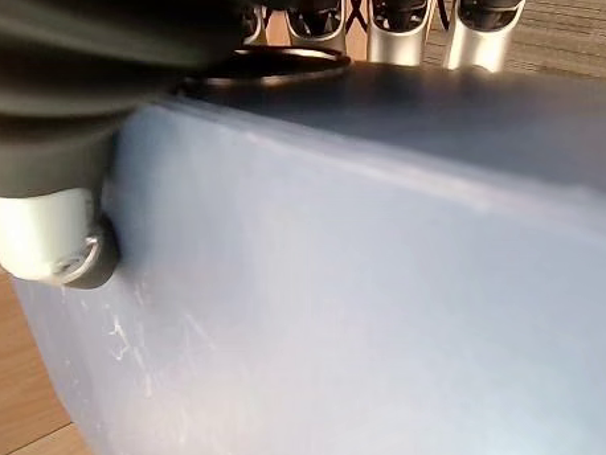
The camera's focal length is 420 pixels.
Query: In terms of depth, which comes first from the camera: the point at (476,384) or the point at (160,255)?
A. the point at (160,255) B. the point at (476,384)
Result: B
